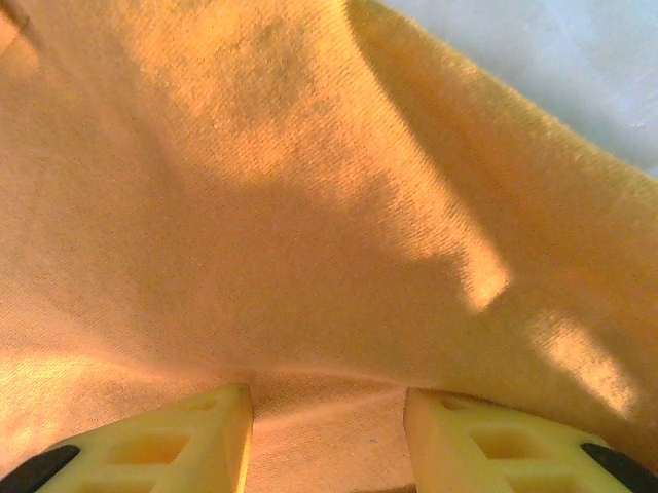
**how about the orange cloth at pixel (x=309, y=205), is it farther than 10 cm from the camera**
No.

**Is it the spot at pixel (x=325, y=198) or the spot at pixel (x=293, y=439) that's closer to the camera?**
The spot at pixel (x=325, y=198).

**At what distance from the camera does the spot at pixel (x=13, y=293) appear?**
9.3 cm.

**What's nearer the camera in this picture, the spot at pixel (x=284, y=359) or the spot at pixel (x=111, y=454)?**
The spot at pixel (x=111, y=454).

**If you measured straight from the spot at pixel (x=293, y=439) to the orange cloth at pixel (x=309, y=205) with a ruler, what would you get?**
6.0 cm.

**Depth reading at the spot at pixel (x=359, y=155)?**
7.1 cm.

